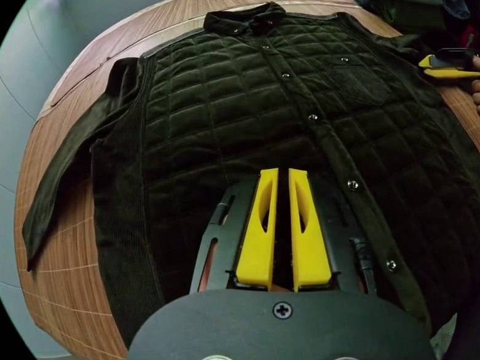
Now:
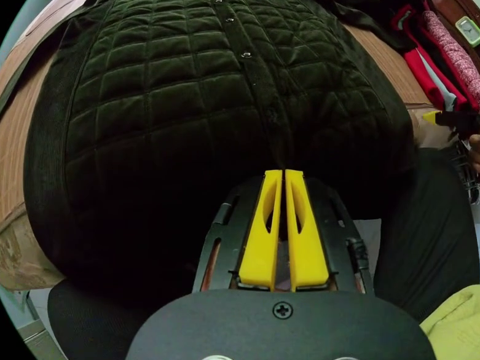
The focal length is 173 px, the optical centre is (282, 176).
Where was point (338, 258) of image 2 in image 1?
on the gripper
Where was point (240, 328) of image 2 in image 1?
on the gripper
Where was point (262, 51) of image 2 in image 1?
[395, 247]
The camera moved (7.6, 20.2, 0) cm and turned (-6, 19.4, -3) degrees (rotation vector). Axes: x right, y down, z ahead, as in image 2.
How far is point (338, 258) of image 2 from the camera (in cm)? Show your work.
Match in image 1: it moves with the camera, so can't triangulate
Depth: about 6.8 cm
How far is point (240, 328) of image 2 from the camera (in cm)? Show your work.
Match in image 1: it moves with the camera, so can't triangulate
Depth: about 4.0 cm
